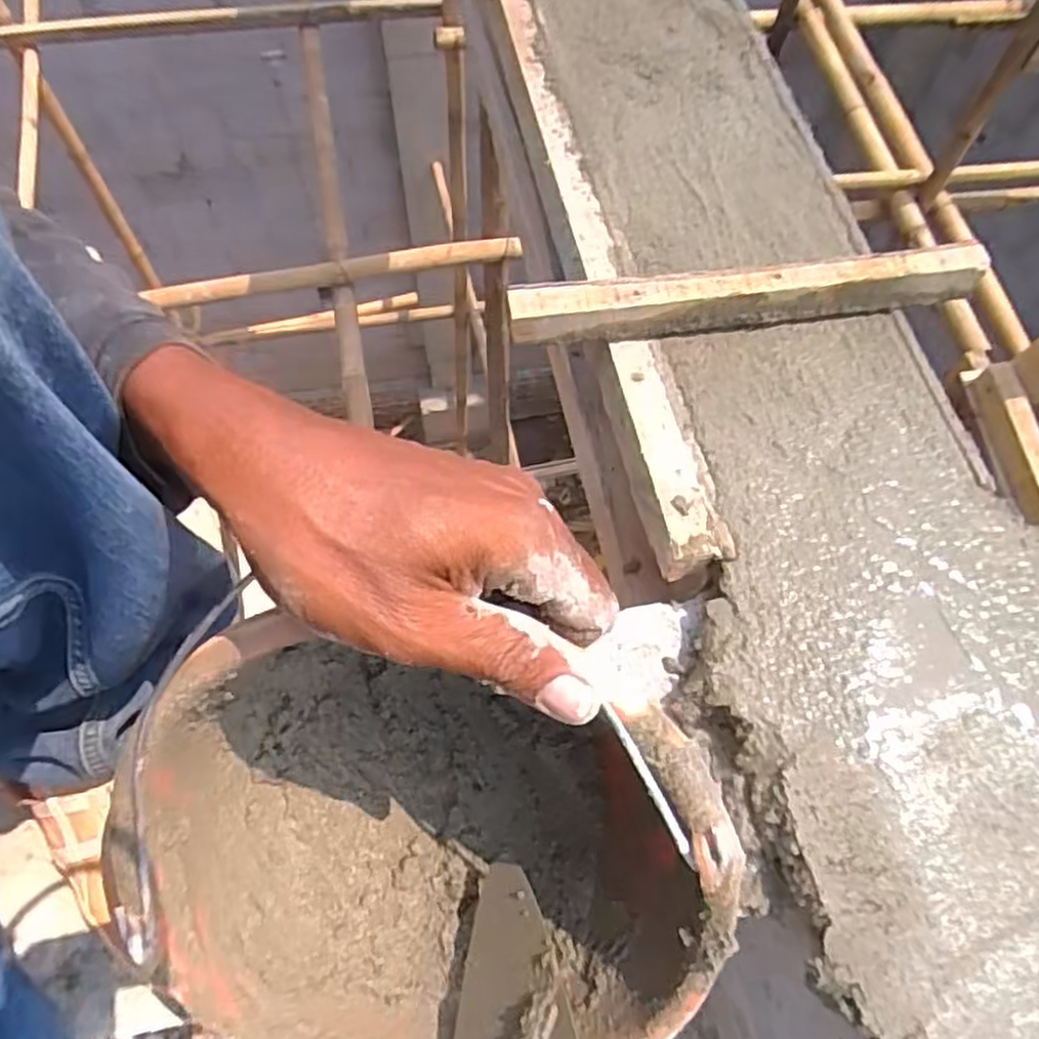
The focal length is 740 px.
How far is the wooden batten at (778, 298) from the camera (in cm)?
55.9
